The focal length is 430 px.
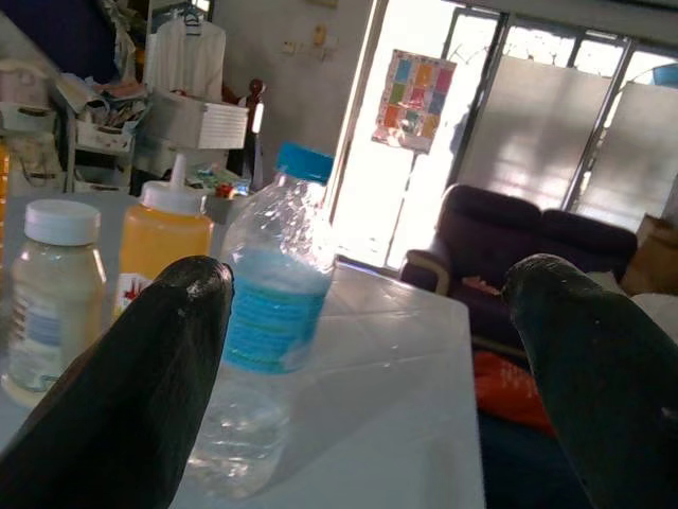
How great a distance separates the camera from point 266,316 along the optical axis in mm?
208

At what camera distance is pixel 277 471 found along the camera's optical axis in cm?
25.4

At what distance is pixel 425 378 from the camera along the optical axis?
433mm

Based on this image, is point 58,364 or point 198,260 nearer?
point 198,260

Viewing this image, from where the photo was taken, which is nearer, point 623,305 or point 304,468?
point 623,305

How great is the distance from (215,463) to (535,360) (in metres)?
0.212

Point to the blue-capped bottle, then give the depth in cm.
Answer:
(269,349), 21.4 cm

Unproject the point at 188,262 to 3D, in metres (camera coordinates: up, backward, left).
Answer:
(-0.003, -0.088, 0.031)

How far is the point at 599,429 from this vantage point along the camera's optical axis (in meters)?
0.068

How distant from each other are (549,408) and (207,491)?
208mm

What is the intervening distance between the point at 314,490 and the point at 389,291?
43.5 centimetres

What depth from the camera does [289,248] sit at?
0.213 meters

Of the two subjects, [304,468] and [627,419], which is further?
[304,468]

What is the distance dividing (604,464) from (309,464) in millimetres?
233

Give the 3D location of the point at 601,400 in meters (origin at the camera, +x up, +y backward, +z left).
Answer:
(-0.024, -0.068, -0.041)

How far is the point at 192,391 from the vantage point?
0.239 feet

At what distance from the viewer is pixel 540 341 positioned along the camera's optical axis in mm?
85

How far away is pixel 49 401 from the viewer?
0.183ft
